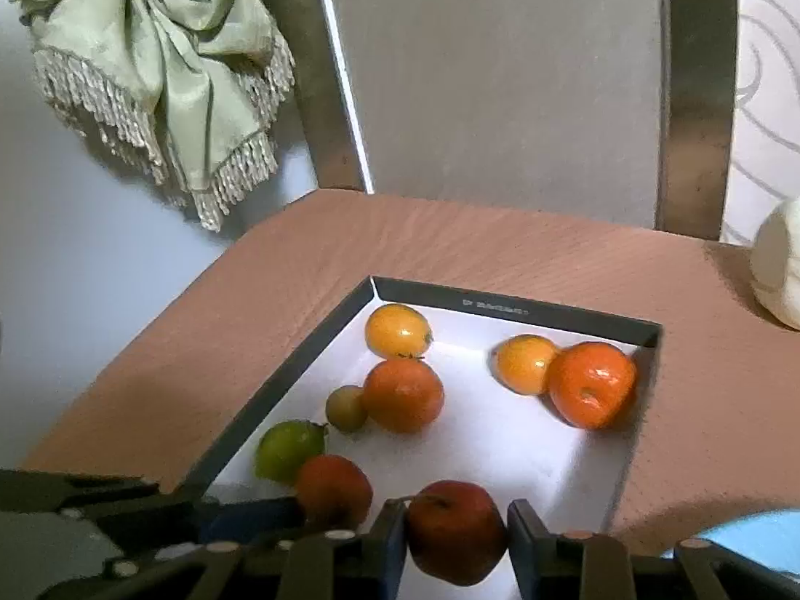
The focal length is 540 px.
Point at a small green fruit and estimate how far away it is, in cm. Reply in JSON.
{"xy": [289, 443], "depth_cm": 24.8}
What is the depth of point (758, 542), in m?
0.18
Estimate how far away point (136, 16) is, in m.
0.31
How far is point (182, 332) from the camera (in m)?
0.38
